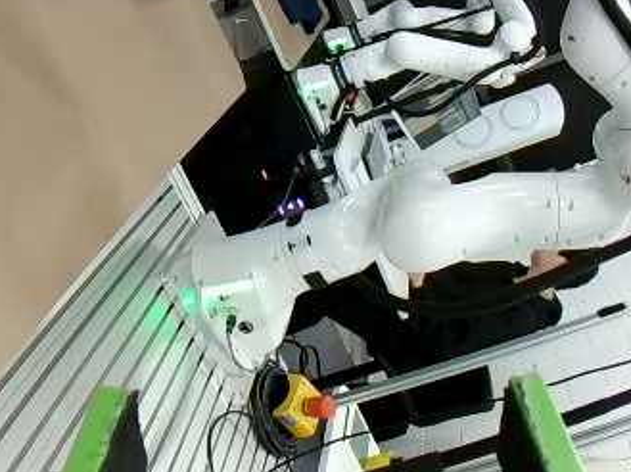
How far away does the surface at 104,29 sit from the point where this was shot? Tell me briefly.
The surface at 104,29 has a depth from the camera of 69.6 centimeters.

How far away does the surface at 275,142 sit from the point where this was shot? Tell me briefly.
The surface at 275,142 has a depth from the camera of 201.1 centimeters.

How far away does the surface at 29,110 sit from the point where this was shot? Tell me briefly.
The surface at 29,110 has a depth from the camera of 52.8 centimeters.

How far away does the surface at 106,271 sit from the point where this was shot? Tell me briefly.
The surface at 106,271 has a depth from the camera of 82.5 centimeters.

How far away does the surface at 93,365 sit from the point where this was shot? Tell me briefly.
The surface at 93,365 has a depth from the camera of 73.9 centimeters.

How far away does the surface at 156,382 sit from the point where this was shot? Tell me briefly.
The surface at 156,382 has a depth from the camera of 83.8 centimeters.

